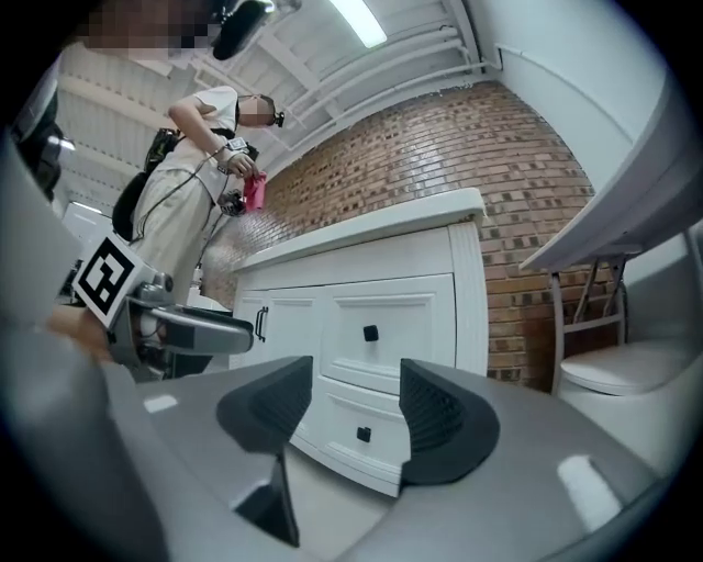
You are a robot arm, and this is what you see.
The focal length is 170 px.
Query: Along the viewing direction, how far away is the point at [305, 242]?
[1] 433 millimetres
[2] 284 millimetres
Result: 1
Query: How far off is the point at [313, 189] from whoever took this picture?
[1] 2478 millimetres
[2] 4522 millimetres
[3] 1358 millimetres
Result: 3
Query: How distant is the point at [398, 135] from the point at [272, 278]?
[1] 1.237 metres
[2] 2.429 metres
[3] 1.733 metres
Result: 1
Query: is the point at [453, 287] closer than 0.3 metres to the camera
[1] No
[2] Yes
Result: 2
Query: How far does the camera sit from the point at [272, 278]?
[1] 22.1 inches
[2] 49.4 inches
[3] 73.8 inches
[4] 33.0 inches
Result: 1
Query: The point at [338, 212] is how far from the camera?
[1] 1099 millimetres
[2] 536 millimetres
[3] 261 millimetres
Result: 1
